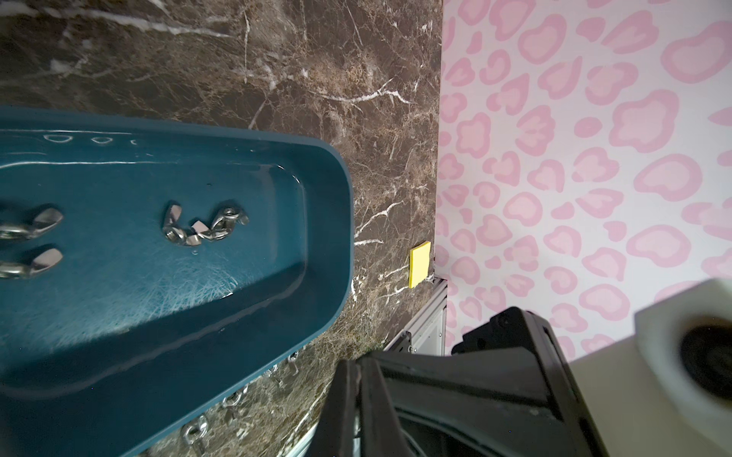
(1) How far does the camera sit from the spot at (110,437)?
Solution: Estimated at 0.142 m.
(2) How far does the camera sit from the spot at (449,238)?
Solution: Estimated at 0.684 m.
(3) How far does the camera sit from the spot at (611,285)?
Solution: Estimated at 0.504 m.
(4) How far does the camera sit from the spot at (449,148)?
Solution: Estimated at 0.626 m.
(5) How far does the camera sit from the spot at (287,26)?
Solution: Estimated at 0.245 m.
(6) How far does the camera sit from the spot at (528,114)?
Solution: Estimated at 0.515 m.
